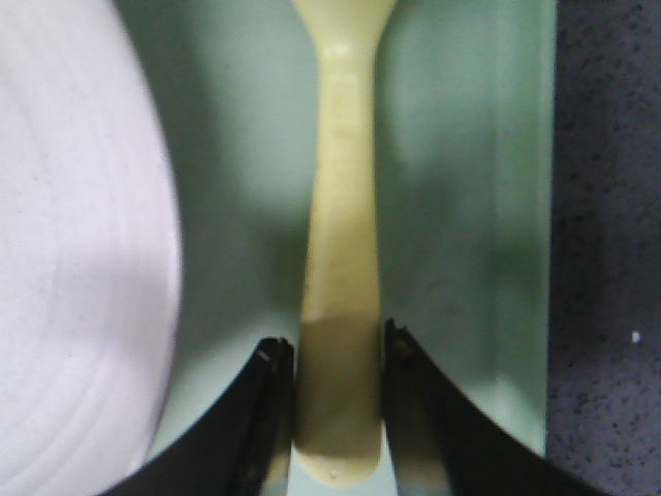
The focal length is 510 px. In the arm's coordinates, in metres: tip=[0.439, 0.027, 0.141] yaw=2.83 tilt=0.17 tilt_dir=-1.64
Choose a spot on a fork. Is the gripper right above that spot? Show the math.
Fork: pixel (340, 269)
Going straight down, the gripper lands at: (340, 375)
Error right in the picture ≈ 0.001 m
Error up in the picture ≈ 0.024 m
Picture right, in the arm's axes = (cos(yaw), sin(yaw)) = (cos(2.83), sin(2.83)) = (-0.952, 0.307)
Picture up, in the arm's axes = (-sin(yaw), cos(yaw)) = (-0.307, -0.952)
Move = error right × picture right + error up × picture up = 0.001 × (-0.952, 0.307) + 0.024 × (-0.307, -0.952) = (-0.008, -0.023) m
New position = tip + move = (0.439, 0.027) + (-0.008, -0.023) = (0.431, 0.004) m
Distance to move = √((-0.008)² + (-0.023)²) = 0.024 m
Lined up (within 0.02 m)? 0.024 ≥ 0.02, so no
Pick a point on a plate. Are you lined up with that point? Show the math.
Plate: pixel (71, 258)
Going straight down, the gripper lands at: (340, 375)
Error right in the picture ≈ -0.067 m
Error up in the picture ≈ 0.025 m
Picture right, in the arm's axes = (cos(yaw), sin(yaw)) = (cos(2.83), sin(2.83)) = (-0.952, 0.307)
Picture up, in the arm's axes = (-sin(yaw), cos(yaw)) = (-0.307, -0.952)
Move = error right × picture right + error up × picture up = -0.067 × (-0.952, 0.307) + 0.025 × (-0.307, -0.952) = (0.056, -0.044) m
New position = tip + move = (0.439, 0.027) + (0.056, -0.044) = (0.495, -0.017) m
Distance to move = √(0.056² + (-0.044)²) = 0.071 m
Lined up (within 0.02 m)? 0.071 ≥ 0.02, so no
